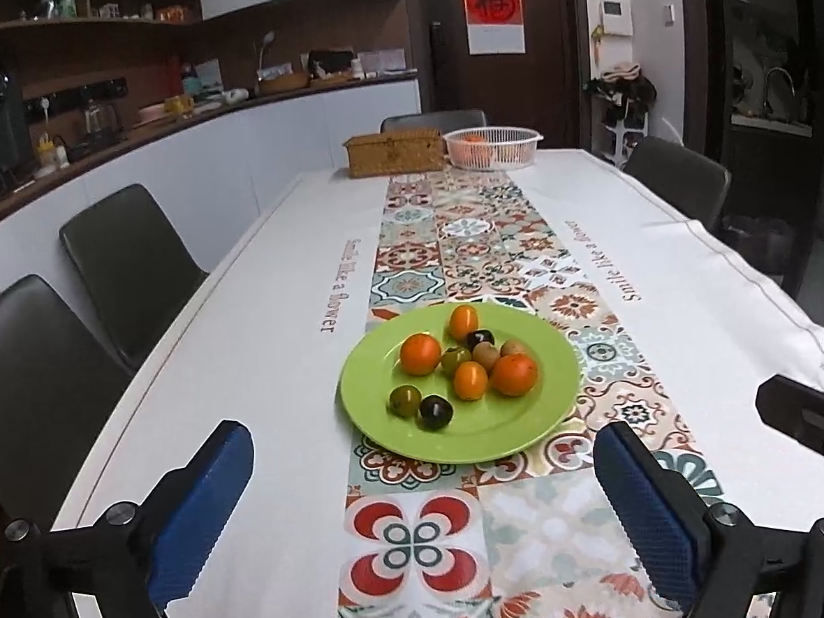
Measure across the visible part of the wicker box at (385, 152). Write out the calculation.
Actual size ≈ 25.5 cm
Edge pixels: (347, 157), (443, 147)
Size in pixels = √((443 - 347)² + (157 - 147)²) = 97 px
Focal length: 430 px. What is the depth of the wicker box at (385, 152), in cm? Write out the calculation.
Distance from the camera = focal length × actual size / size in pixels = 430 × 25.5 / 97 = 113.0 cm
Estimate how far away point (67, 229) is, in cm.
74.4
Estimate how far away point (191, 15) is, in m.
1.584
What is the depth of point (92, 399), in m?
0.635
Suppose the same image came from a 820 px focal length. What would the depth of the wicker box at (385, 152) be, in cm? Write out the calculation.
Distance from the camera = focal length × actual size / size in pixels = 820 × 25.5 / 97 = 215.6 cm
